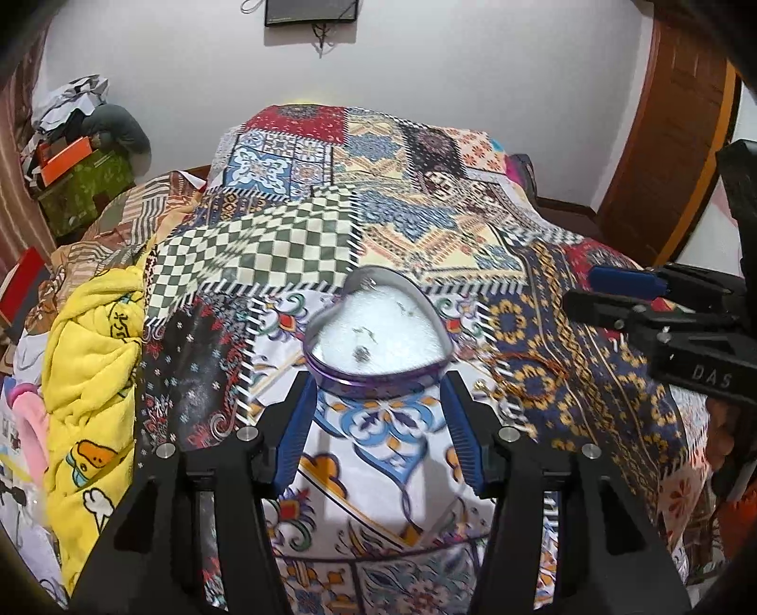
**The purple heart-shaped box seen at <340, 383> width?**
roughly 91mm

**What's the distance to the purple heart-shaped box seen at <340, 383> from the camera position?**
roughly 186mm

